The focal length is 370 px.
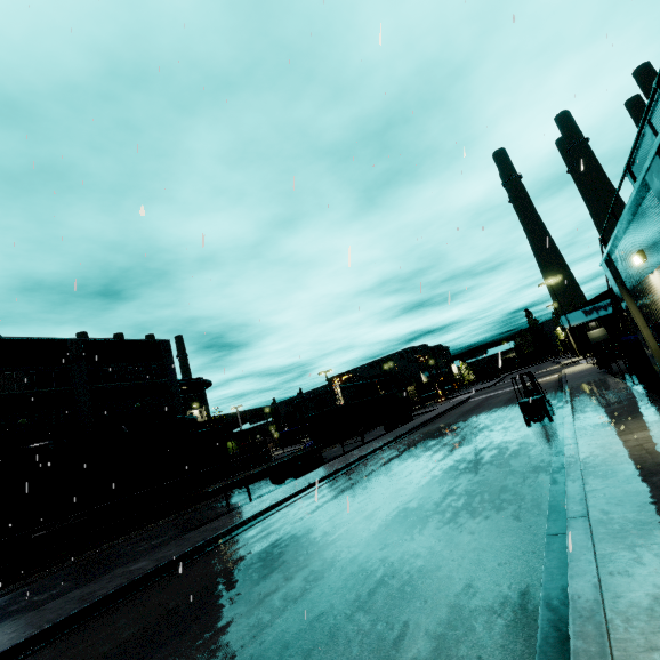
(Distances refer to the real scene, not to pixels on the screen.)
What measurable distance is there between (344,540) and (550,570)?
5297 millimetres

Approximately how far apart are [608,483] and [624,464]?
1106 millimetres

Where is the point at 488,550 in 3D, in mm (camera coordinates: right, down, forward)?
(2720, 3780, 6223)

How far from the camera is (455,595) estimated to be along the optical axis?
526 centimetres

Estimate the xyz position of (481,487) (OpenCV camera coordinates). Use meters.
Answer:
(4.10, 4.23, 9.79)

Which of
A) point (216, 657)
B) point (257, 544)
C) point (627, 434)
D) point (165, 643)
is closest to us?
point (216, 657)

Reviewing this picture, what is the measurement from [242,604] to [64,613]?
591cm

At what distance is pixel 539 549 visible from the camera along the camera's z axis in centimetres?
572

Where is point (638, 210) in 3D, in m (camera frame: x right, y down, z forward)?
(6.75, -2.60, 7.74)

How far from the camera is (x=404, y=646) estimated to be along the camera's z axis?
4.54 metres

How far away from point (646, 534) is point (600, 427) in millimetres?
7350

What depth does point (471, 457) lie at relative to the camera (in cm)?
1373

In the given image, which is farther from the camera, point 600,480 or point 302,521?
point 302,521

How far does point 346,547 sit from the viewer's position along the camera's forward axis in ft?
28.2

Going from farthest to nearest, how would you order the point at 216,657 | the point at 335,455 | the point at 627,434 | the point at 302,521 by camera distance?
the point at 335,455 → the point at 302,521 → the point at 627,434 → the point at 216,657

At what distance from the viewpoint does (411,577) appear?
20.3 feet

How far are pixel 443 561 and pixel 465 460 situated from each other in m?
7.76

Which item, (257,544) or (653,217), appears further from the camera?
(257,544)

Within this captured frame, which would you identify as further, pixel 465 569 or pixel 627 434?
pixel 627 434

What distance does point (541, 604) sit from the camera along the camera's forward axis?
4.35 metres

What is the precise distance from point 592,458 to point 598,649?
6.31 metres

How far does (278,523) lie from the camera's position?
13182mm

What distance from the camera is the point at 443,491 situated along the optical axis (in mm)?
10496
